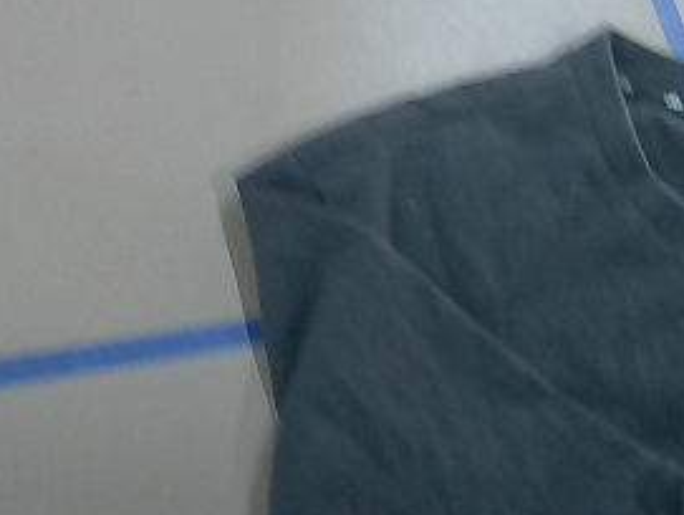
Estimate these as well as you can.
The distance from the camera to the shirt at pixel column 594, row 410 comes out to 41 centimeters.
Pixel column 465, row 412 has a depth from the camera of 41 centimeters.
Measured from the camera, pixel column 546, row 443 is 41 centimeters away.
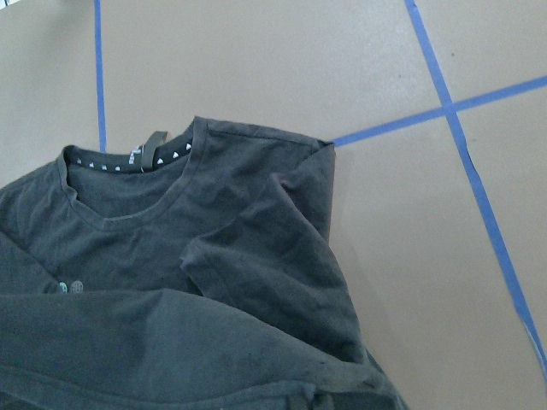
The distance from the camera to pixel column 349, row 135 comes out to 41 centimeters.
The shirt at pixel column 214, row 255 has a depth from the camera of 40 centimeters.
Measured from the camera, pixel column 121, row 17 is 55 centimeters away.
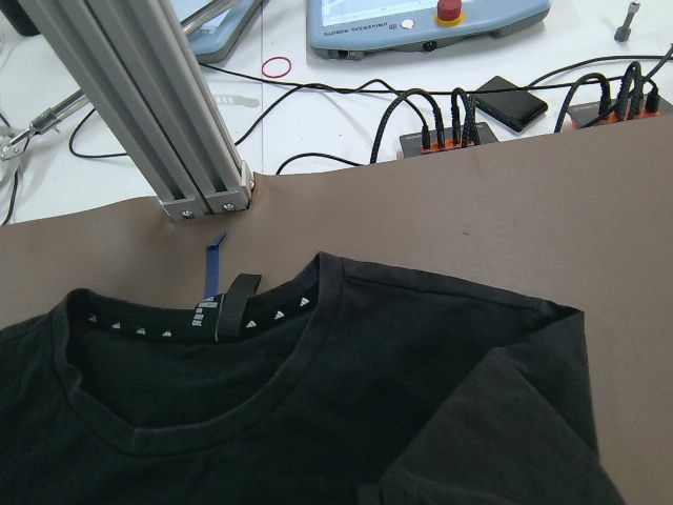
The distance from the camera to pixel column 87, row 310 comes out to 35 centimeters.
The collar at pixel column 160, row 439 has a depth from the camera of 29 centimeters.
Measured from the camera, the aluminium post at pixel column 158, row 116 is 30 centimeters away.
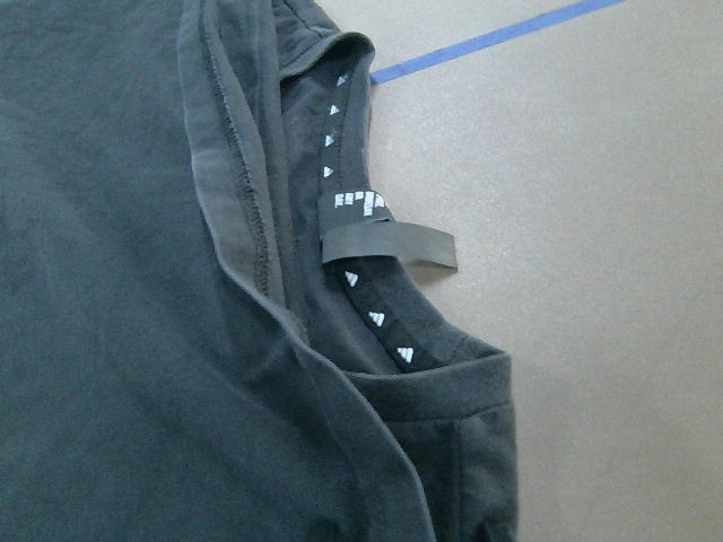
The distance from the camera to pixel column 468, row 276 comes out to 20 centimeters.
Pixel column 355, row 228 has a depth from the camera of 21 centimeters.
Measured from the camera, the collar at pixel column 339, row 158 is 24 centimeters away.
